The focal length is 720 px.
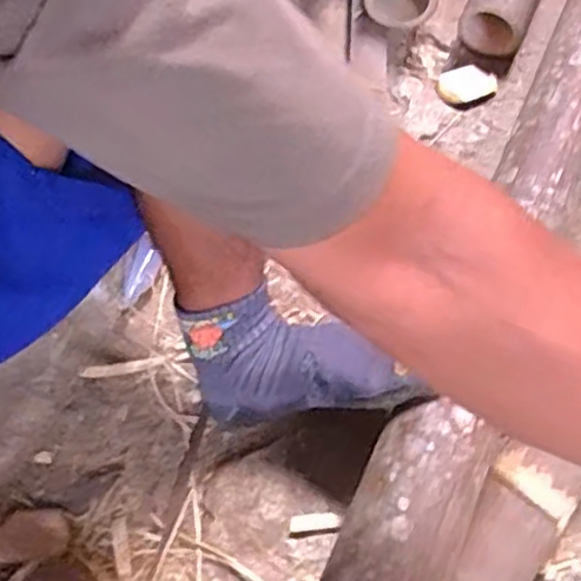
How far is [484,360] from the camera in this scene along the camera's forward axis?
305mm

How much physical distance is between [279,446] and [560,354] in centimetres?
37.3

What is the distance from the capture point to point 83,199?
45.3cm

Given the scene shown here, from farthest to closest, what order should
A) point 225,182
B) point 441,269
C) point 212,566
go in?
point 212,566 > point 441,269 > point 225,182

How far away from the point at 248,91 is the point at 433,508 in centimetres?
34.1

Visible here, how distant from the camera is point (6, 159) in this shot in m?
0.398

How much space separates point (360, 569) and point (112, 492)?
0.823 feet

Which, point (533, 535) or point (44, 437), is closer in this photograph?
point (533, 535)

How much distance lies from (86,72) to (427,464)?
0.358 meters

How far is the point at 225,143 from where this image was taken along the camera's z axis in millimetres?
241

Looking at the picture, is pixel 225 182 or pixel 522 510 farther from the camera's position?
pixel 522 510

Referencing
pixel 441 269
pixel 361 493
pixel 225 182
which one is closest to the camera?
pixel 225 182

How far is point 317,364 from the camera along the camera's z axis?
0.542 m

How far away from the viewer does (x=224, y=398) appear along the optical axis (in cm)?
59.3

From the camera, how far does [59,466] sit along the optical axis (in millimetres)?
639

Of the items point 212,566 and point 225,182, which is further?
point 212,566

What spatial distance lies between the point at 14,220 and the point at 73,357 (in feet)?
0.867

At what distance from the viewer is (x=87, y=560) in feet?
1.960

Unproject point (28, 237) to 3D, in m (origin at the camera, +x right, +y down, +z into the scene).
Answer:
(-0.160, -0.034, 0.451)

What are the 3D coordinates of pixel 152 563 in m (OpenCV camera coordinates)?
(-0.108, 0.214, 0.601)

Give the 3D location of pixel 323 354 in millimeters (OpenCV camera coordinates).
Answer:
(25, 46, 543)

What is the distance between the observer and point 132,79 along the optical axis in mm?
223

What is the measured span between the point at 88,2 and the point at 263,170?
0.261ft
